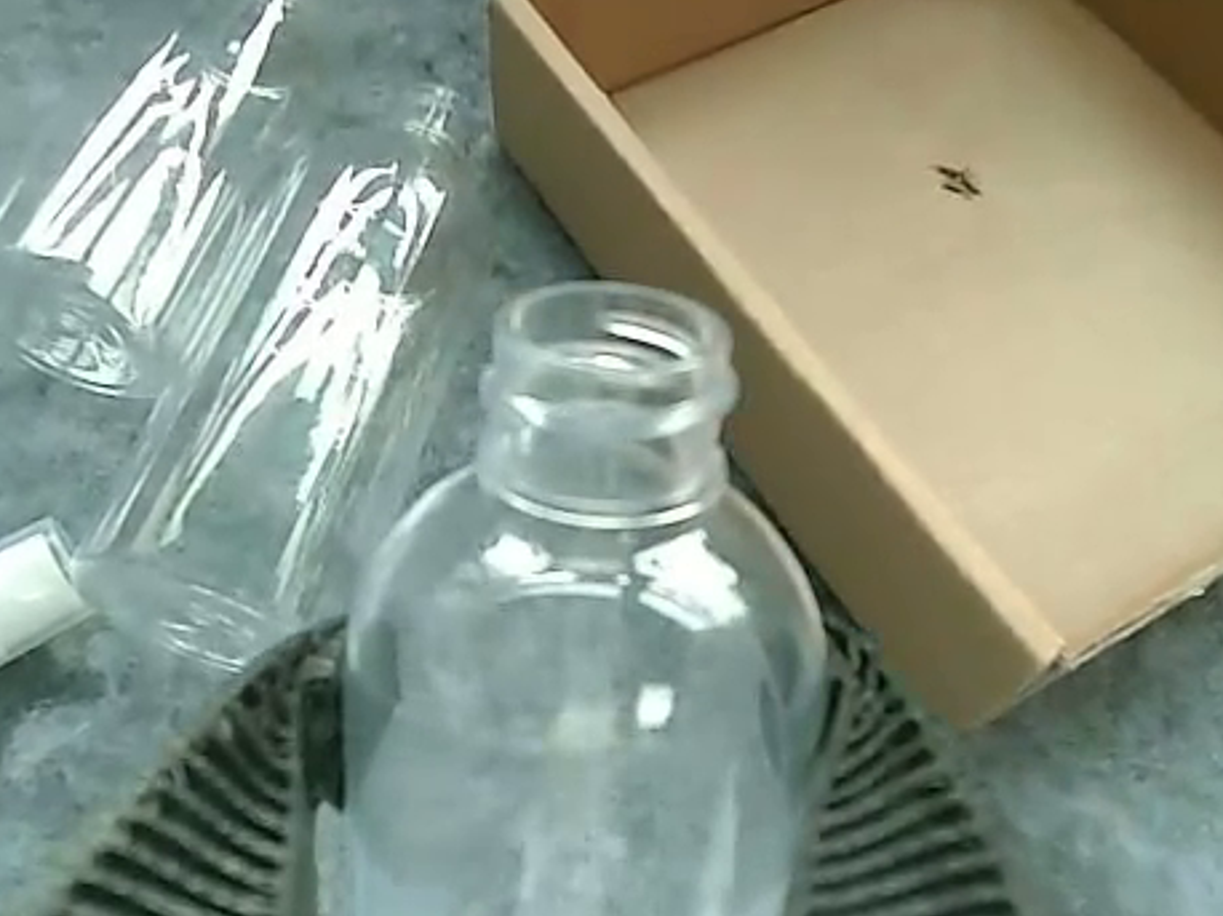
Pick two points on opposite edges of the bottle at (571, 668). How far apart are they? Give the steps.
True size ≈ 4.3 cm
Edge pixels: (348, 668), (823, 668)
Apparent size = 823 − 348 = 475 px
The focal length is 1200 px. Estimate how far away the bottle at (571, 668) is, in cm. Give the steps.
Depth = focal length × true size / apparent size = 1200 × 4.3 / 475 = 10.9 cm
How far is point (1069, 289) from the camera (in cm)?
24.9
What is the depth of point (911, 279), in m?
0.248
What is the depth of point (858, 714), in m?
0.106
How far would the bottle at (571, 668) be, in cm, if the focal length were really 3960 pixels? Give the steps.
Depth = focal length × true size / apparent size = 3960 × 4.3 / 475 = 35.8 cm
